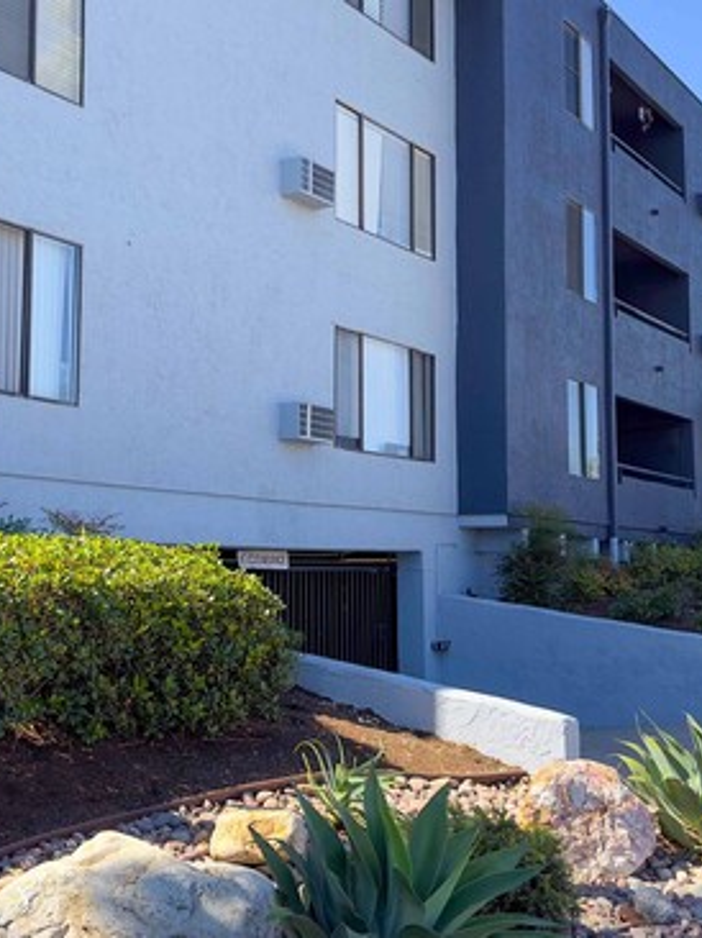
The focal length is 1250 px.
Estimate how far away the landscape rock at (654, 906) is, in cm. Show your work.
Edge pixels: (632, 905), (676, 905)
Real size ~ 20.1 cm
Size in the image = 676 - 632 = 44 px
Distance = focal length * real size / size in the image = 1250 * 20.1 / 44 = 571.0 cm
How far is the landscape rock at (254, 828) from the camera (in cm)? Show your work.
Edge pixels: (209, 837), (305, 839)
Real size ~ 39.2 cm
Size in the image = sqrt((305 - 209)**2 + (839 - 837)**2) = 96 px
Distance = focal length * real size / size in the image = 1250 * 39.2 / 96 = 510.4 cm
